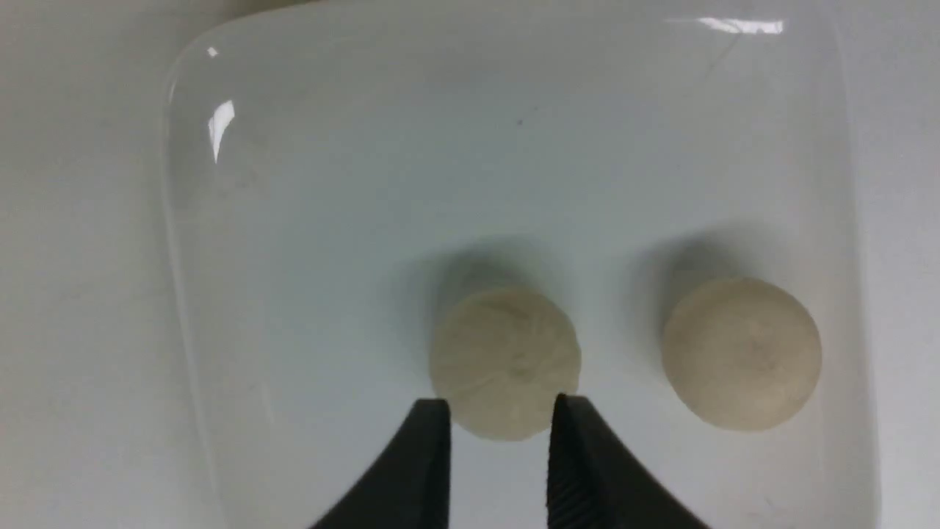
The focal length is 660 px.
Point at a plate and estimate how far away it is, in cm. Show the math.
Position in the image: (330, 221)
Opposite edges: (175, 264), (858, 264)
Size in pixels = 858 − 175 = 683 px
Real size ≈ 26.1 cm
Distance from the camera = focal length × real size / size in pixels = 660 × 26.1 / 683 = 25.2 cm
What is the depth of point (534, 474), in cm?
25.6
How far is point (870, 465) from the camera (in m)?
0.267
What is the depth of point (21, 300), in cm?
24.2
